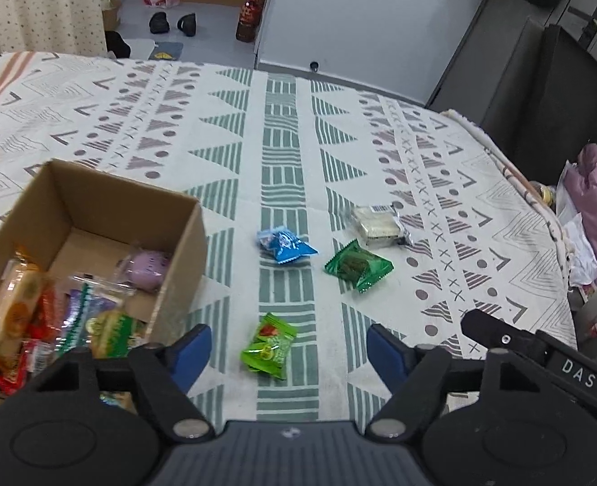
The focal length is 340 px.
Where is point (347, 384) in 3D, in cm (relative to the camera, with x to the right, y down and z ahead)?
(4.6, 13.1, 29.1)

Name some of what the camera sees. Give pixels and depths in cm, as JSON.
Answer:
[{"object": "dark green packet", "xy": [358, 266], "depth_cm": 34.3}, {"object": "light green packet", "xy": [270, 346], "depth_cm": 27.7}, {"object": "cardboard box", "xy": [186, 238], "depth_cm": 22.2}, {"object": "floor", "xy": [173, 23], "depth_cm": 173.1}, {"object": "blue packet", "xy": [284, 244], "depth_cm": 33.3}, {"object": "black chair", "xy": [552, 97], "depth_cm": 56.4}]

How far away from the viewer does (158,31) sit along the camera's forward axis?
1.615 meters

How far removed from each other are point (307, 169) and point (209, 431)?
1.391 feet

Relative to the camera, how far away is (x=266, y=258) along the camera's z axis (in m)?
0.353

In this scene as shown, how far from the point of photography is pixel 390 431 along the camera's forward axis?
0.058 m

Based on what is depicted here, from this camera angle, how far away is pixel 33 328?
8.28 inches

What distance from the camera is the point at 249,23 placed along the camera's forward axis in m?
1.621

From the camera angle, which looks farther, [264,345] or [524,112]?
[524,112]

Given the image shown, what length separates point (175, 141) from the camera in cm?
43.1

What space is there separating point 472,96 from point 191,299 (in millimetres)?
1543

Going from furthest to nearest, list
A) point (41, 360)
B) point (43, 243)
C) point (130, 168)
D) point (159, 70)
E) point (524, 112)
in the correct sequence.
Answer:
point (524, 112) > point (159, 70) > point (130, 168) > point (43, 243) > point (41, 360)

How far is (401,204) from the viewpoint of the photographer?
0.465 meters

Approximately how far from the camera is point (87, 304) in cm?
22.0

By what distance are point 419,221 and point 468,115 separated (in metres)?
1.200

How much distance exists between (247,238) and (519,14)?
1484 mm

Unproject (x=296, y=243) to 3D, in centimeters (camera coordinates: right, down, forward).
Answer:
(-0.2, 0.0, 33.8)

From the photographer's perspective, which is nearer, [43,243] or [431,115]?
[43,243]
